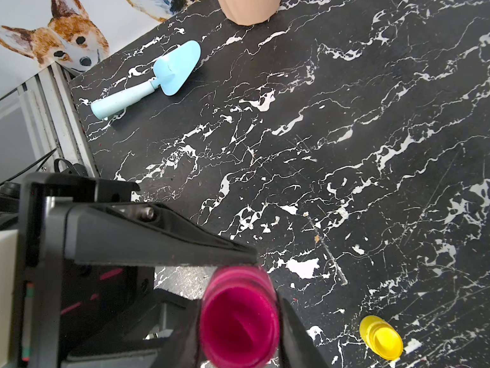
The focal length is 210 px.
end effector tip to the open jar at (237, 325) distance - 0.01 meters
